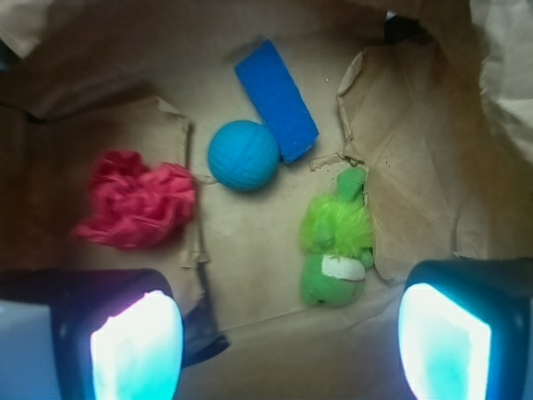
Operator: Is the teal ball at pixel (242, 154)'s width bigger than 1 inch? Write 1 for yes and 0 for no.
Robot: 1
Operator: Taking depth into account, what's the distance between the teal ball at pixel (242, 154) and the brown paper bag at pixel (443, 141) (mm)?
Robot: 126 millimetres
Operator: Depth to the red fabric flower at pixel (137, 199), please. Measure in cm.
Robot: 14.3 centimetres
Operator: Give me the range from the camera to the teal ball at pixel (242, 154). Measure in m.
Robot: 0.155 metres
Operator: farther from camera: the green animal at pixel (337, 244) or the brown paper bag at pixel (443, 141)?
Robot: the brown paper bag
